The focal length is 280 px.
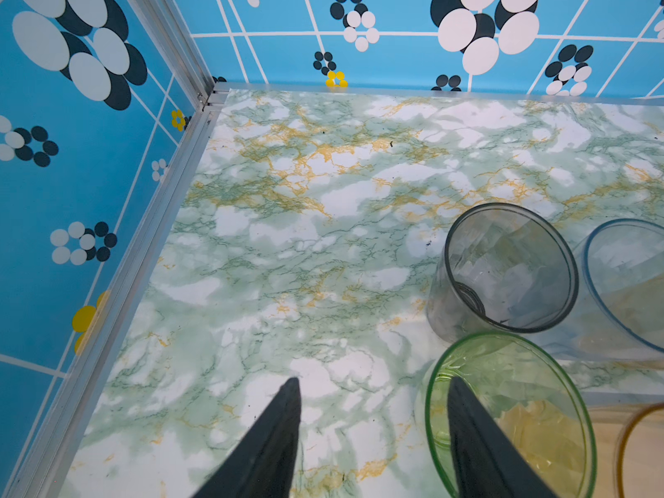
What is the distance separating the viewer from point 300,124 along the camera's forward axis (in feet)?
1.440

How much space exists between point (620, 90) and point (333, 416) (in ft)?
2.151

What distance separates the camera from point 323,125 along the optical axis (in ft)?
1.420

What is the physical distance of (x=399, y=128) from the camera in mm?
415

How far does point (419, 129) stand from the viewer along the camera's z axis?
0.409 meters

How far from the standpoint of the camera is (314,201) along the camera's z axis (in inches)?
14.89

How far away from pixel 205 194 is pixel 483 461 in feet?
1.357

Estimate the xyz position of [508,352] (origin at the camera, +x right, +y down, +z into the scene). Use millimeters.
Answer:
(107, 58, 158)

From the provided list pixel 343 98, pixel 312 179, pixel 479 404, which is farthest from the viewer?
pixel 343 98

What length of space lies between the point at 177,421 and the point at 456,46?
577mm

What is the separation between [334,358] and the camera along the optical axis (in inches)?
11.75

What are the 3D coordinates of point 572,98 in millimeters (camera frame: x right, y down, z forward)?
(398, -234, 402)

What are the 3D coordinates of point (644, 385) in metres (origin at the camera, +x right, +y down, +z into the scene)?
(0.310, 0.128, 0.244)

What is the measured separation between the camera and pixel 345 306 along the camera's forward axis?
1.041ft

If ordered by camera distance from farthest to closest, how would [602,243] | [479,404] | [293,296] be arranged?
[293,296]
[602,243]
[479,404]

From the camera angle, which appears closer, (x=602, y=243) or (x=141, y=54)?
(x=602, y=243)

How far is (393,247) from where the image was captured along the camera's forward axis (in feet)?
1.106

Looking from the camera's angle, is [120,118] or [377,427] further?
[120,118]

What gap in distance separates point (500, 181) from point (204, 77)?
1.696ft

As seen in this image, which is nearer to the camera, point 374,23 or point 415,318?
point 415,318

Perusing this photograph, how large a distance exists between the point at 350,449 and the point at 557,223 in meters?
0.341

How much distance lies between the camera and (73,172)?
35.3 cm

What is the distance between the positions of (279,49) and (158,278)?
369 millimetres
